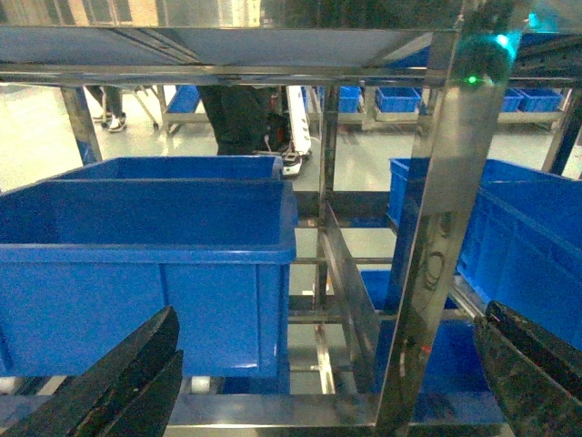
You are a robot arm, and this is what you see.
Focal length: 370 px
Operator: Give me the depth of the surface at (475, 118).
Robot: 22.4 cm
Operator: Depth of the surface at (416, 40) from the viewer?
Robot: 26.5 cm
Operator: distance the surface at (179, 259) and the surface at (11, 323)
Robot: 22.1 cm
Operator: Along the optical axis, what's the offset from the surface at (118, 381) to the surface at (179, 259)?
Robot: 29.2 cm
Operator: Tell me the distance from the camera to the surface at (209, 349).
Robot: 42.5 cm
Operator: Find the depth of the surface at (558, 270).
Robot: 41.9 cm
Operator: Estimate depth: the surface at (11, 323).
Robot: 40.8 cm
